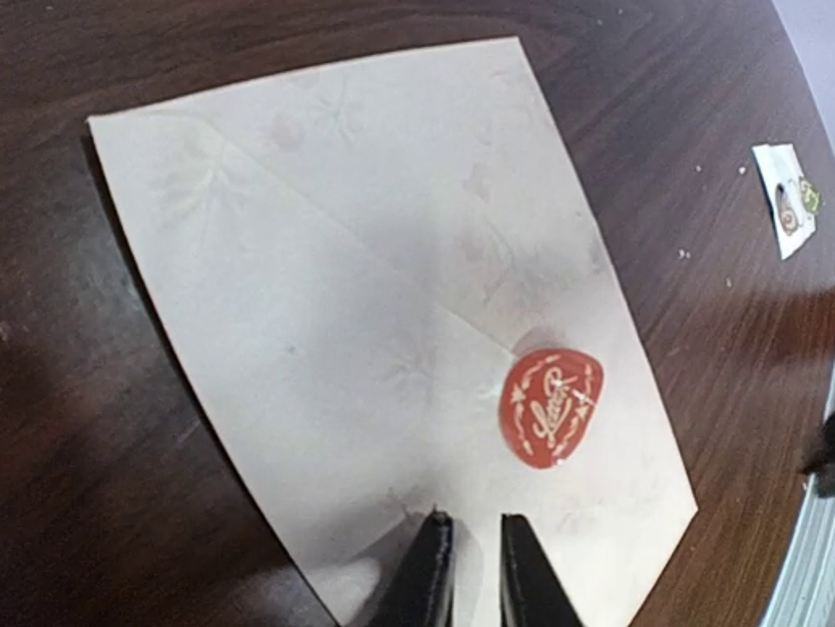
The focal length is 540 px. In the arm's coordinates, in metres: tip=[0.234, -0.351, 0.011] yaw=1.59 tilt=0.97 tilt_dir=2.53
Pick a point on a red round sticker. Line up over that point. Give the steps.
Red round sticker: at (551, 388)
Where the gripper would land: (454, 532)
Gap right in the picture ≈ 0.025 m
Gap up in the picture ≈ 0.031 m
Picture right, in the arm's axes = (cos(yaw), sin(yaw)) = (cos(1.59), sin(1.59)) = (-0.019, 1.000)
Picture up, in the arm's axes = (-sin(yaw), cos(yaw)) = (-1.000, -0.019)
Move = gap right × picture right + gap up × picture up = 0.025 × (-0.019, 1.000) + 0.031 × (-1.000, -0.019) = (-0.031, 0.024) m
Goal = tip + move = (0.234, -0.351) + (-0.031, 0.024) = (0.203, -0.327) m
Distance to move = √((-0.031)² + 0.024²) = 0.039 m
Lined up to begin with (within 0.02 m)? 0.039 ≥ 0.02, so no
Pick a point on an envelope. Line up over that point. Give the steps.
Envelope: at (357, 235)
Where the gripper would land: (454, 532)
Gap right in the picture ≈ -0.025 m
Gap up in the picture ≈ 0.055 m
Picture right, in the arm's axes = (cos(yaw), sin(yaw)) = (cos(1.59), sin(1.59)) = (-0.019, 1.000)
Picture up, in the arm's axes = (-sin(yaw), cos(yaw)) = (-1.000, -0.019)
Move = gap right × picture right + gap up × picture up = -0.025 × (-0.019, 1.000) + 0.055 × (-1.000, -0.019) = (-0.055, -0.026) m
Goal = tip + move = (0.234, -0.351) + (-0.055, -0.026) = (0.179, -0.377) m
Distance to move = √((-0.055)² + (-0.026)²) = 0.061 m
Lined up to begin with (within 0.02 m)? 0.061 ≥ 0.02, so no
